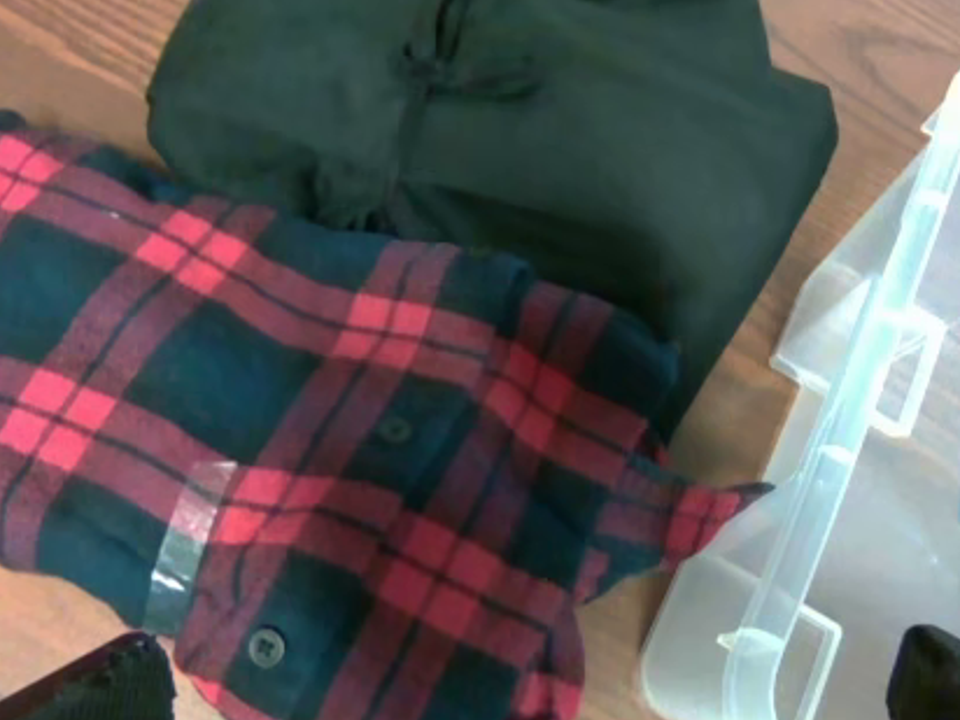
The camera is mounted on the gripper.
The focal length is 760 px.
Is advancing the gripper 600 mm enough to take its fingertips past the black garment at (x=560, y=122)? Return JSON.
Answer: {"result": true}
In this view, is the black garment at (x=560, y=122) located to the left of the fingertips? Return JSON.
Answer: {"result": false}
